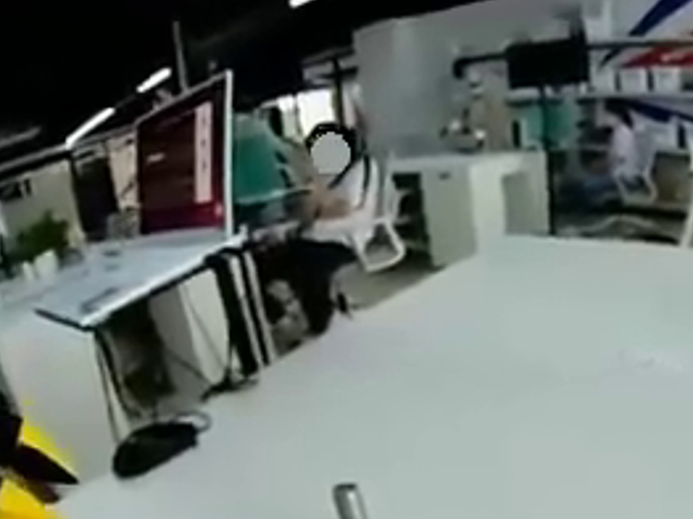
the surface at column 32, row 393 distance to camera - 1.806 m.
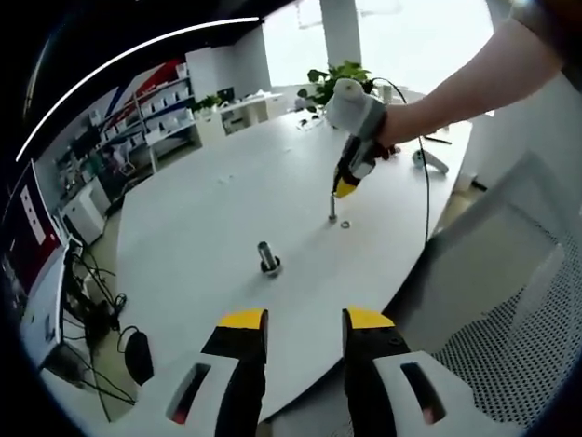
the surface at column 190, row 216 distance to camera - 0.506 m.
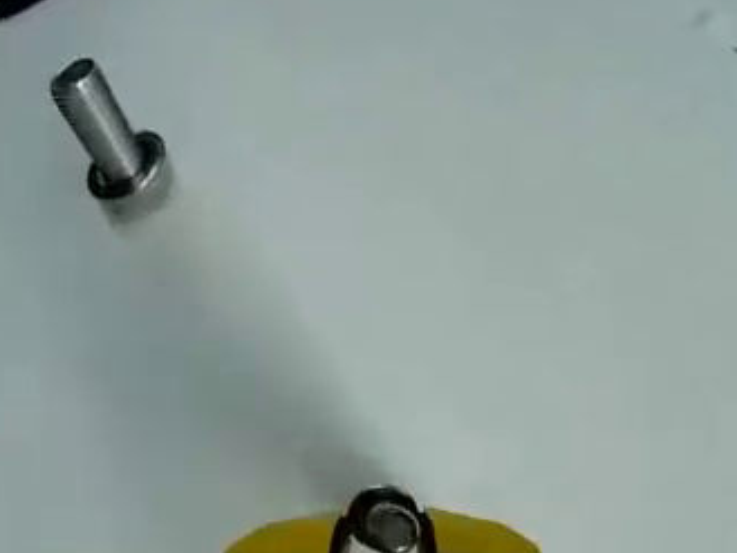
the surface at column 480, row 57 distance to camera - 0.220 m.
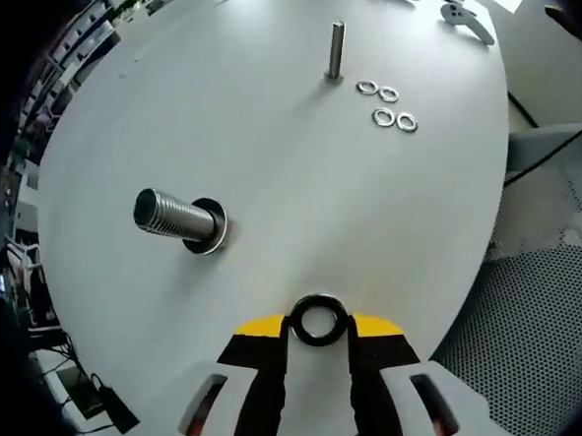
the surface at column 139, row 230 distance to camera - 0.148 m.
